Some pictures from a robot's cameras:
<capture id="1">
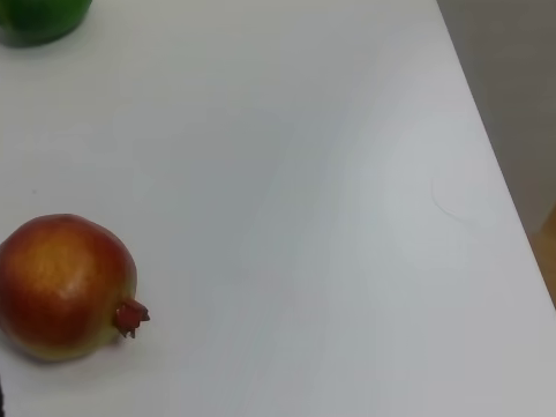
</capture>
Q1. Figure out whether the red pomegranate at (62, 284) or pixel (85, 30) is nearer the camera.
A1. the red pomegranate at (62, 284)

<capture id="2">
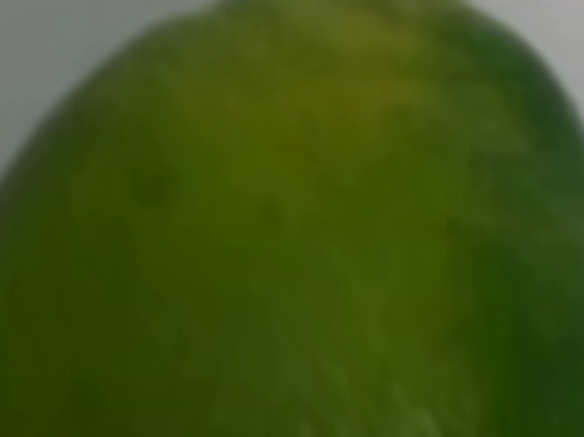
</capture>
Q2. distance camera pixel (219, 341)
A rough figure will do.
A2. 87 mm

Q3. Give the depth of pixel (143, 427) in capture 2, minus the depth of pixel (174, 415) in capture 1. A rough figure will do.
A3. -271 mm

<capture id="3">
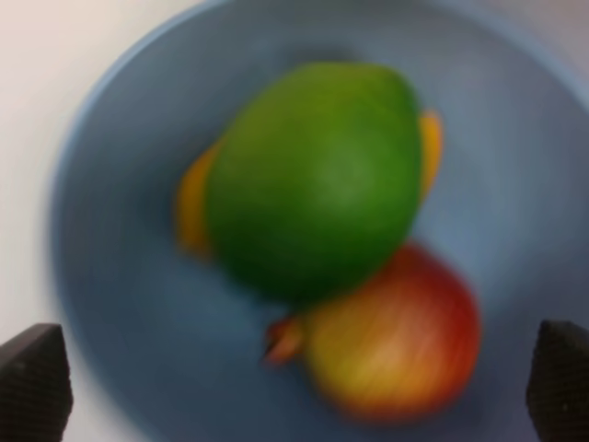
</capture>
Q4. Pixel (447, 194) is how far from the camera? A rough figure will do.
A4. 263 mm

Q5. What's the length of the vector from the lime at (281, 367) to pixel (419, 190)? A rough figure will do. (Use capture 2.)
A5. 17 mm

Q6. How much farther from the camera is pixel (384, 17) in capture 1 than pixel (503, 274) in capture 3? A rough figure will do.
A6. 323 mm

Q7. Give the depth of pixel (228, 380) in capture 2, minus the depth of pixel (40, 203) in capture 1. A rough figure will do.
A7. -367 mm

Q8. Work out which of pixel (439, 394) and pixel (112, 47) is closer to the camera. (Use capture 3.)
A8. pixel (439, 394)

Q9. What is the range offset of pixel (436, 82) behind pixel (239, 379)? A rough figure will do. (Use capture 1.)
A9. 150 mm

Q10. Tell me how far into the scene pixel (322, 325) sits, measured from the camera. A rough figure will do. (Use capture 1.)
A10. 388 mm

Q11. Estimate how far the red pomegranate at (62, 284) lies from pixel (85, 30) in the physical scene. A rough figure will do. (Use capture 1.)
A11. 305 mm

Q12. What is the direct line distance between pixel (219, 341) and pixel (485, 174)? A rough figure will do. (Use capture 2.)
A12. 25 mm

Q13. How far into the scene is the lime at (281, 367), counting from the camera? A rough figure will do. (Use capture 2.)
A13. 87 mm

